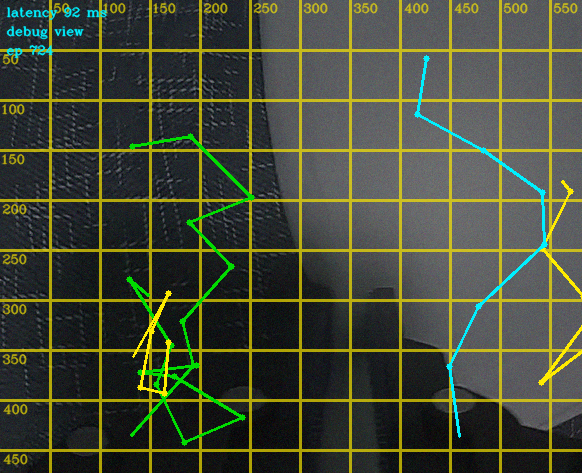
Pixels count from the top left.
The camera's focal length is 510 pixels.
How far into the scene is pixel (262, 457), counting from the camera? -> About 0.076m from the camera.
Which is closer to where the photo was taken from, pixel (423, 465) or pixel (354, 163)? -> I'd say pixel (423, 465).
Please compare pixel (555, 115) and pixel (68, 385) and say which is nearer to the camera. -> Closer: pixel (68, 385)
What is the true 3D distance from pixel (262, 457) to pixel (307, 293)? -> That's roughly 0.060m.
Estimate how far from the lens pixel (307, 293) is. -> Close to 0.132m.
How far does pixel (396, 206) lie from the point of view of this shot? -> I'd estimate 0.148m.
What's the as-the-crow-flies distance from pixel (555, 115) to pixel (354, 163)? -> Straight line: 0.077m.
